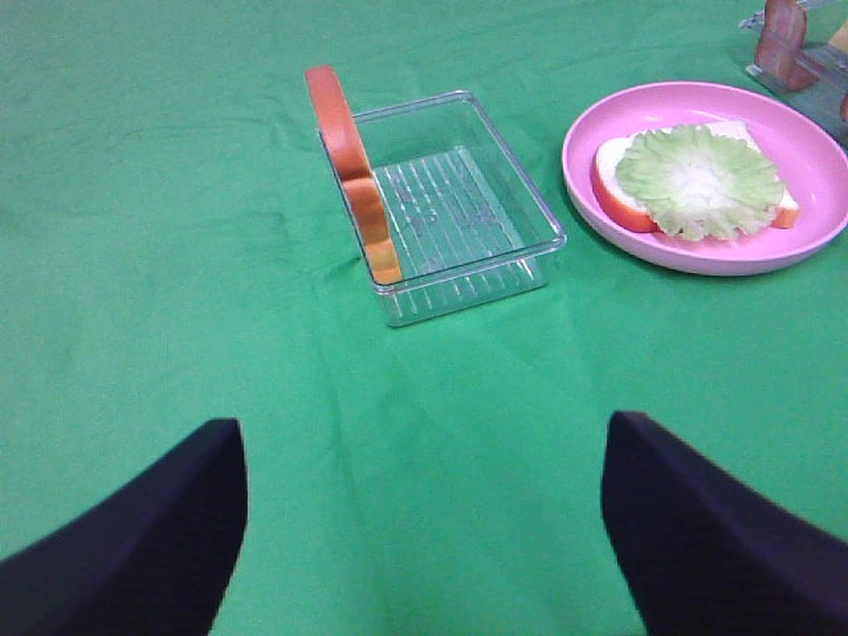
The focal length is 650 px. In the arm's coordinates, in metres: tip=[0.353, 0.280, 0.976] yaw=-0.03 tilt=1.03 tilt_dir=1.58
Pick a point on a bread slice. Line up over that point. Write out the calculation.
Bread slice: at (623, 208)
Spot straight below the gripper: below the image
Error right in the image: about 0.139 m
Error up in the image: about 0.297 m
Image right, in the arm's axes = (cos(yaw), sin(yaw)) = (cos(-0.03), sin(-0.03)) = (1.000, -0.030)
Image up, in the arm's axes = (-sin(yaw), cos(yaw)) = (0.030, 1.000)
Move = error right * image right + error up * image up = 0.139 * (1.000, -0.030) + 0.297 * (0.030, 1.000) = (0.148, 0.293) m
New position = tip + move = (0.353, 0.280) + (0.148, 0.293) = (0.501, 0.573) m
Distance to move = sqrt(0.148^2 + 0.293^2) = 0.328 m
Lined up to begin with (within 0.02 m)? 0.328 >= 0.02, so no
